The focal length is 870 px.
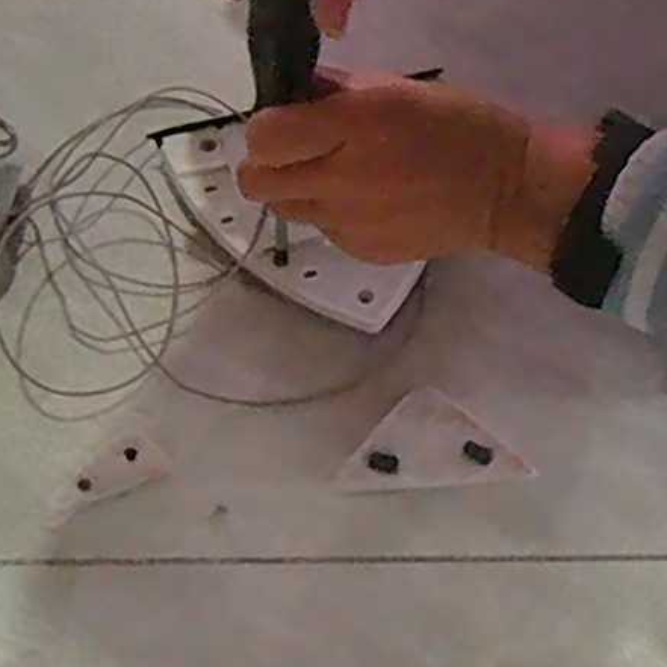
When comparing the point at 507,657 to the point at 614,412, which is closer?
the point at 507,657

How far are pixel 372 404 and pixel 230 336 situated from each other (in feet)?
0.26

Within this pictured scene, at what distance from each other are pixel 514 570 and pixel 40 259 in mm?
283

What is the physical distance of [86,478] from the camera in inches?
15.83

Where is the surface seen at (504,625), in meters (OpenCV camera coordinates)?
(0.075, 0.127, 0.386)

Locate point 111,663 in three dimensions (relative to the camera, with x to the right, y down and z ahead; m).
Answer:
(-0.094, 0.140, 0.377)

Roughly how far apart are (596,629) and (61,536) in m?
0.24

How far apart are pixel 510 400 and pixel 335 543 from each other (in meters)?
0.11

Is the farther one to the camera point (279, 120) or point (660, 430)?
point (660, 430)

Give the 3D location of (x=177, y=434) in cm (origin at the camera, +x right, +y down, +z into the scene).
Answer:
(-7.4, 4.8, 41.5)

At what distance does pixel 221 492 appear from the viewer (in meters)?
0.41

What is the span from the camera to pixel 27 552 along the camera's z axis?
393 millimetres

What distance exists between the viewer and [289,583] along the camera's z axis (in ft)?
1.28

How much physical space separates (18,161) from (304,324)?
0.19 meters

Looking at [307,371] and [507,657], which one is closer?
[507,657]

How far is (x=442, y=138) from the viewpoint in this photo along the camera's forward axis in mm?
317

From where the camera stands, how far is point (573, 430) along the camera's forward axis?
1.367 ft

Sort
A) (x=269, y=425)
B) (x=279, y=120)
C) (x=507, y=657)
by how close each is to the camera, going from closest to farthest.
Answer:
(x=279, y=120)
(x=507, y=657)
(x=269, y=425)

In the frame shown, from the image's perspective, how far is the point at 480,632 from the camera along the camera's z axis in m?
0.38

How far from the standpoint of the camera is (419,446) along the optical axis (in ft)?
1.33

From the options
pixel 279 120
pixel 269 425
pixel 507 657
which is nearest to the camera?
pixel 279 120

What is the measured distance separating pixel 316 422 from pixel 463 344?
82mm

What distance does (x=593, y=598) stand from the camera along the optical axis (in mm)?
390
